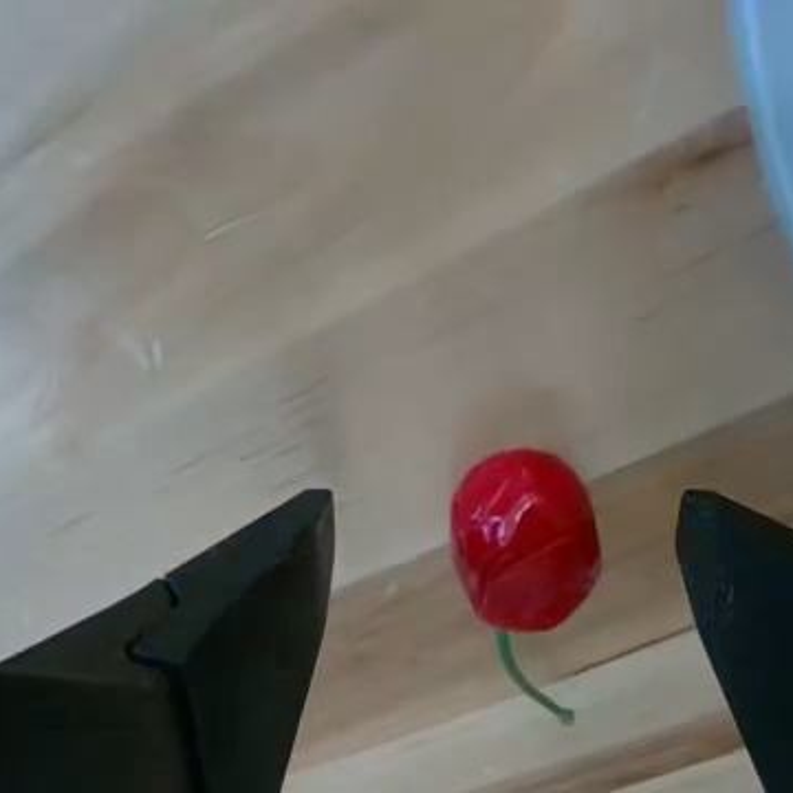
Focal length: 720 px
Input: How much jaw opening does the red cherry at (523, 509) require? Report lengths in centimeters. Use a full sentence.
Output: Width-wise, the red cherry at (523, 509) comes in at 2.0 centimeters.
